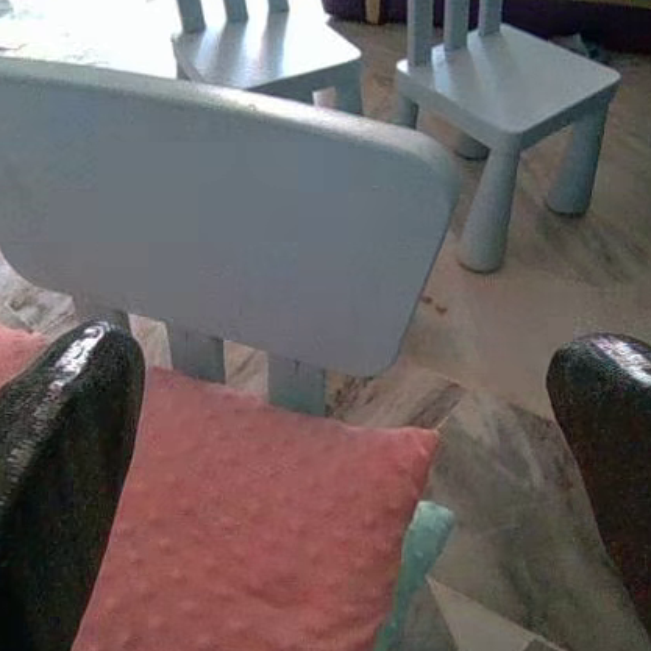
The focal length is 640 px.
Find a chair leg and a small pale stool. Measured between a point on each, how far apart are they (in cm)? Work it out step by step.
Chair leg: at (483, 238), depth ≈ 115.3 cm
Small pale stool: at (508, 86), depth ≈ 108.0 cm
Offset in the image plane ≈ 25.2 cm
Depth offset = 115.3 - 108.0 = 7.3 cm
Total distance = √(offset in the image plane² + depth offset²) = √(25.2² + 7.3²) = 26.2 cm
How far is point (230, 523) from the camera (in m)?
0.396
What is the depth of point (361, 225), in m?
0.375
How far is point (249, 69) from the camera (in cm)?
115.8
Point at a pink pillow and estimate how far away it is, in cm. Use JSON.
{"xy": [252, 565], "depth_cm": 37.9}
